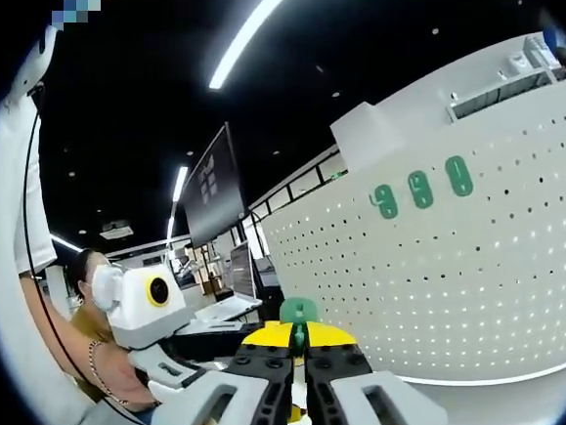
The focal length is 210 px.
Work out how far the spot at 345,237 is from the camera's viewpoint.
Approximately 30.8 centimeters.

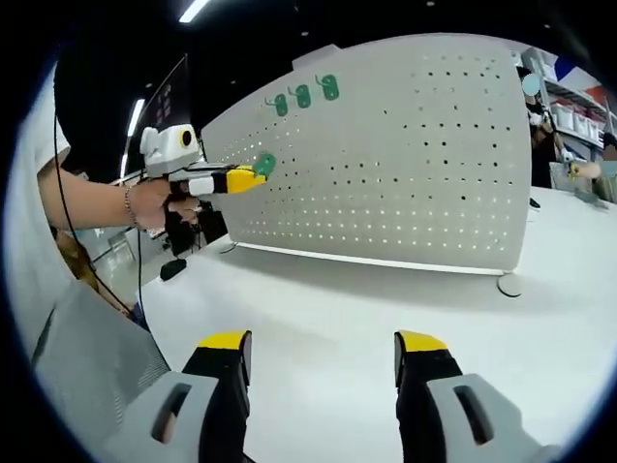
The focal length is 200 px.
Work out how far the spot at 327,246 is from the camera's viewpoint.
Approximately 40.9 centimeters.

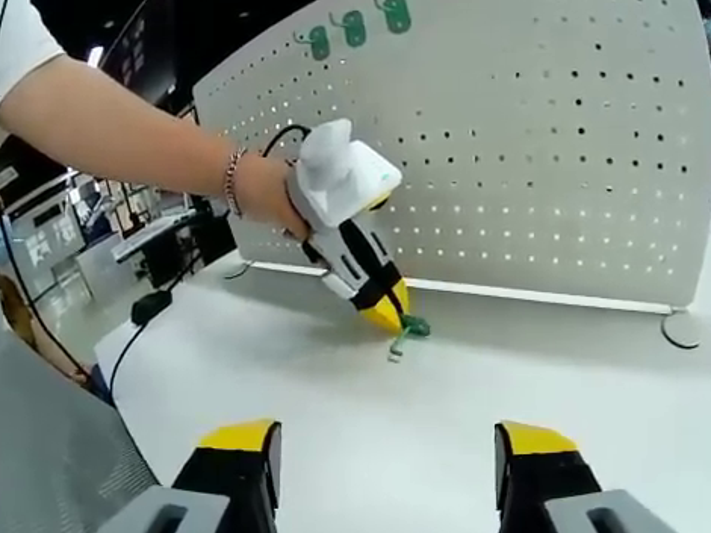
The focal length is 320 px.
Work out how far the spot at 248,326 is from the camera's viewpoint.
Approximately 40.6 centimeters.

